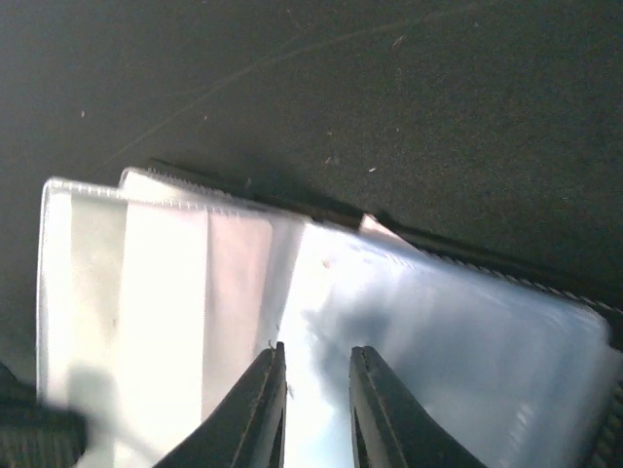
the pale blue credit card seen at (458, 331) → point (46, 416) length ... 11.5 cm.
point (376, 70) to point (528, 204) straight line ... 5.4 cm.
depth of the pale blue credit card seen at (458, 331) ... 8.9 cm.
